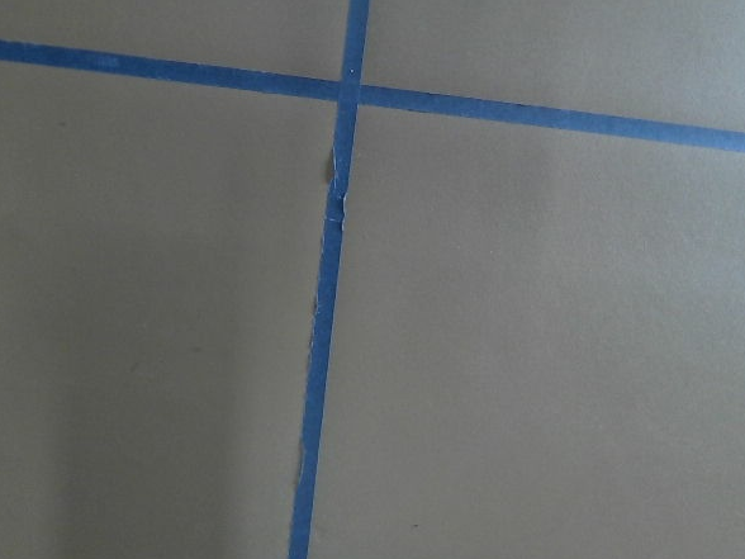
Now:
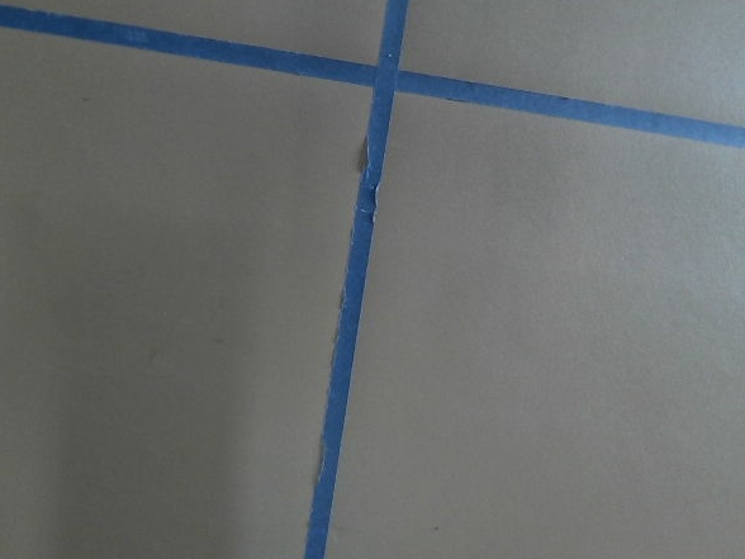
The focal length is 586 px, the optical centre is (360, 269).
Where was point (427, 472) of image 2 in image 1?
[404, 470]
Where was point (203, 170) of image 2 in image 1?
[176, 187]
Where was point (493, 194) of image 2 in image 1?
[456, 199]
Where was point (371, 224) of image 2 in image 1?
[340, 233]
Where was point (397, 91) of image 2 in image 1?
[360, 105]
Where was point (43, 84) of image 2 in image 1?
[21, 110]
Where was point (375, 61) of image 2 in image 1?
[338, 77]
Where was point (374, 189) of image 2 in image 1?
[342, 198]
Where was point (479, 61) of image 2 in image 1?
[438, 73]
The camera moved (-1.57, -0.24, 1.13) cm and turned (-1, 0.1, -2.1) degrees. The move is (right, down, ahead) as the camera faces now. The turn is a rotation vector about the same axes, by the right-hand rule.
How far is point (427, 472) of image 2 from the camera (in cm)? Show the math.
In image 1: (404, 470)
Lens distortion: small
Without the rotation = (404, 470) rotated by (1, -0.1, 2.1) degrees = (396, 460)
Parallax in x = 396 - 427 = -31 px
Pixels from centre = 396 - 360 = 36 px
Depth = (focal length * move right - pixels from centre * move ahead) / parallax = (586 * (-1.57) - 36 * 1.13) / (-31) = (-920.02 - 40.68) / (-31) = -960.7 / (-31) = 31.0 cm
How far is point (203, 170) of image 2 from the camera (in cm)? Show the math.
In image 1: (176, 187)
Lens distortion: small
Without the rotation = (176, 187) rotated by (1, -0.1, 2.1) degrees = (178, 170)
Parallax in x = 178 - 203 = -25 px
Pixels from centre = 178 - 360 = -182 px
Depth = (focal length * move right - pixels from centre * move ahead) / parallax = (586 * (-1.57) - (-182) * 1.13) / (-25) = (-920.02 - (-205.66)) / (-25) = -714.36 / (-25) = 28.6 cm
